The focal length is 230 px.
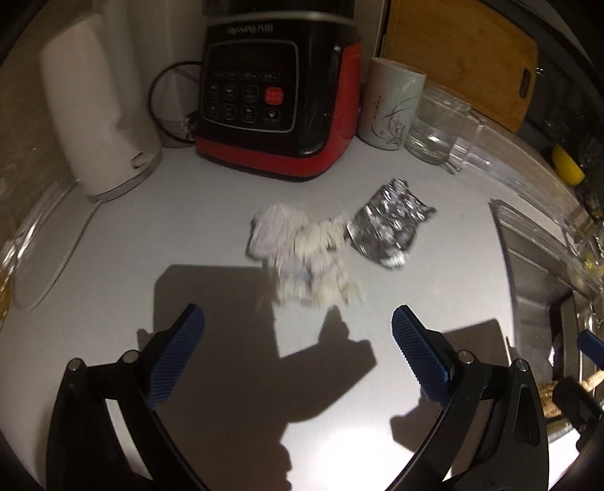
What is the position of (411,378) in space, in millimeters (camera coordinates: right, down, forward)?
(88, 103, 144)

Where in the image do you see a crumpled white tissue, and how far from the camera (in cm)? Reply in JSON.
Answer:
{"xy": [302, 249], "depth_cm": 17.8}

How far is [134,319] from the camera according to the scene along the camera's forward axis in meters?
0.157

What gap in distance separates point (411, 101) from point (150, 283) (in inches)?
15.14

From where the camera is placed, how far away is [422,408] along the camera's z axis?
128mm

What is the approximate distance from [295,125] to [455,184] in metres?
0.267

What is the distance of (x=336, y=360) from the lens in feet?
0.504

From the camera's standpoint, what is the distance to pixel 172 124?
27.7cm

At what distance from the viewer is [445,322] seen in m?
0.171

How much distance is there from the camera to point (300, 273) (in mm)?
170

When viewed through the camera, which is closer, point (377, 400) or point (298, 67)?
point (377, 400)

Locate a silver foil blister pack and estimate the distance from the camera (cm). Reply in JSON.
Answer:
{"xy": [389, 223], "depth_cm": 22.4}

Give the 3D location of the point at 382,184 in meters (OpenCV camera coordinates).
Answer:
(0.107, -0.077, 0.273)

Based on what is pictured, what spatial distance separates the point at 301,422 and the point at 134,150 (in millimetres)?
329

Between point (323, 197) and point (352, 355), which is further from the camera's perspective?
point (323, 197)

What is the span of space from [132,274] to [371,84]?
1.221 feet

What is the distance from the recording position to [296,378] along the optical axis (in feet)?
0.476

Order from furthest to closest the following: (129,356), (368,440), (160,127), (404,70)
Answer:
(160,127) > (404,70) > (368,440) > (129,356)

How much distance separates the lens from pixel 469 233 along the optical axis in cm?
23.7
